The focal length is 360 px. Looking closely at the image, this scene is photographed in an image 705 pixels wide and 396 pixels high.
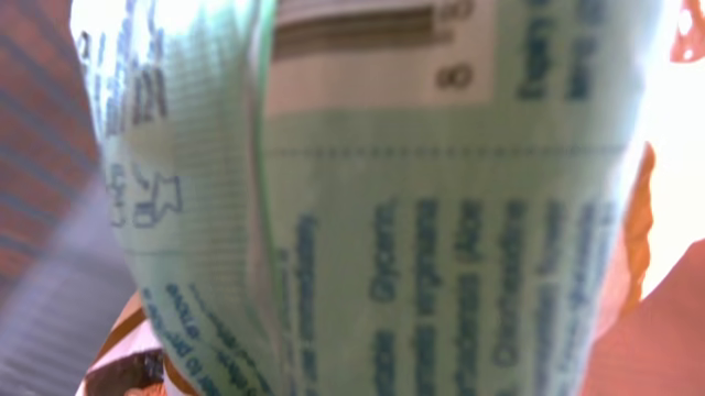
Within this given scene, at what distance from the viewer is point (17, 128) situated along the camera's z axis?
346 mm

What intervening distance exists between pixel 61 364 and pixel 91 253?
0.407ft

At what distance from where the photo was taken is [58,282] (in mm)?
415

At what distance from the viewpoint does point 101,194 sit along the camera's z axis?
456 millimetres

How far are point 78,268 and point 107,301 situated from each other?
5.5 centimetres

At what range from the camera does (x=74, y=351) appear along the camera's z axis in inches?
15.48

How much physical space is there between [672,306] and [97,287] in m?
0.81

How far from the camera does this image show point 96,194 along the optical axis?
1.480 ft

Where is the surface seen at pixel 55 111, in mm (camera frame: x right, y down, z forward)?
(-311, -92, 369)

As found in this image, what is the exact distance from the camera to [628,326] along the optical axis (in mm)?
523

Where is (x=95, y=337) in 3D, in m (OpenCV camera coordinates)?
(-0.294, 0.157, 0.403)

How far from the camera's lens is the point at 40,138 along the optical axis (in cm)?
36.4

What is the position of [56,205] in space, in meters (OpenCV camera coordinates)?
(-0.340, 0.007, 0.405)

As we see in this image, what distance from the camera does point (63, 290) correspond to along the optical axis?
0.41 m

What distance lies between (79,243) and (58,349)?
0.394 ft

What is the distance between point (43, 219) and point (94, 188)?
0.215 feet

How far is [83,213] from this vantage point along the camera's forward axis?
0.44 meters
